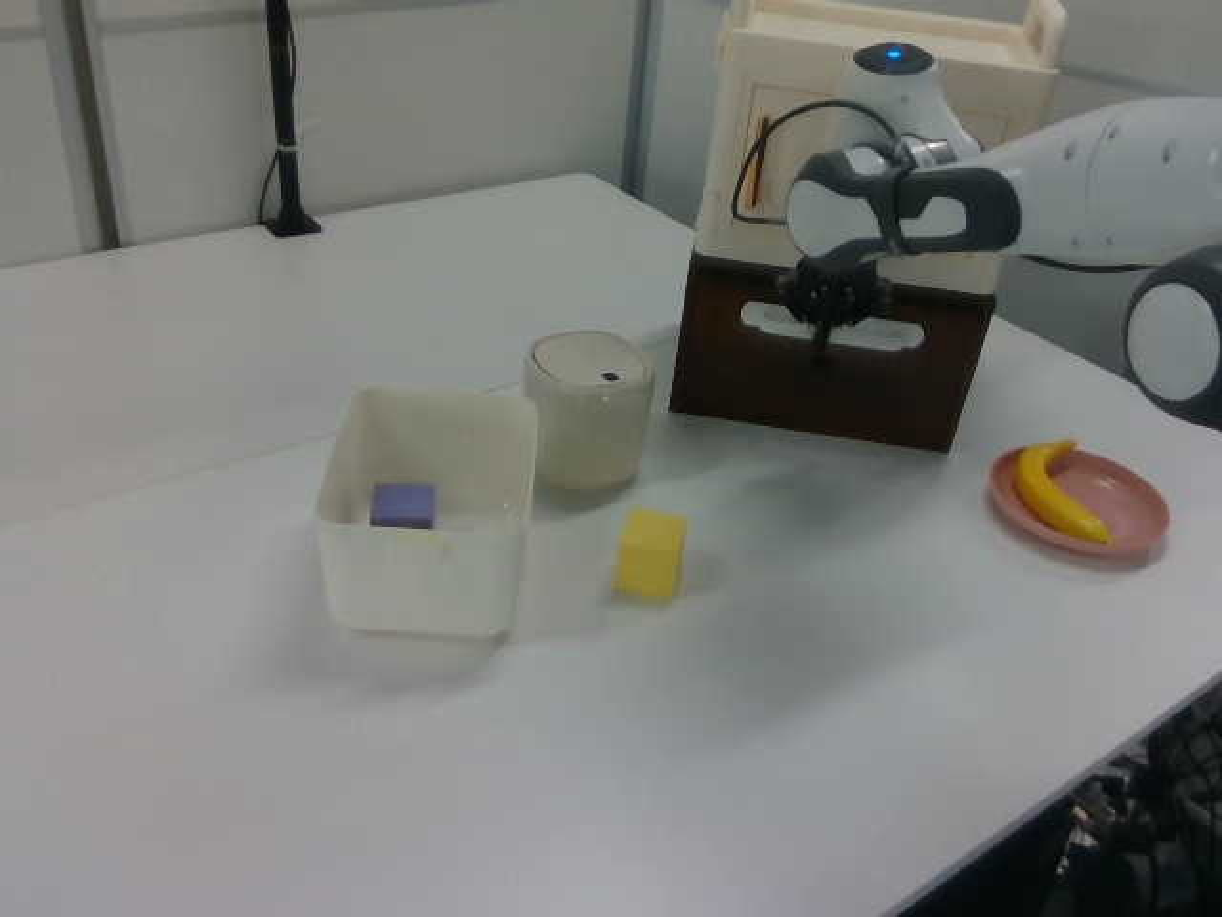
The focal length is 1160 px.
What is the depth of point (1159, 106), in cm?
74.5
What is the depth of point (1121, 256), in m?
0.78
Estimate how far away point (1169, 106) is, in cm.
73.8
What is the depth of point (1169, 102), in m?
0.74
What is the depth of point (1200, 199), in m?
0.69
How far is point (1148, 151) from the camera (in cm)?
72.4
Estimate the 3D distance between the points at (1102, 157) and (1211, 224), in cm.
9.0
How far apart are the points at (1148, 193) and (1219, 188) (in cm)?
4.5
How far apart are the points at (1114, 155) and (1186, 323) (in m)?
0.16
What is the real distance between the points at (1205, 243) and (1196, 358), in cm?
11.2
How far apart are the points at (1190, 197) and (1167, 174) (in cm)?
2.1
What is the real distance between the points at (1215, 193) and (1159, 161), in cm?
4.3
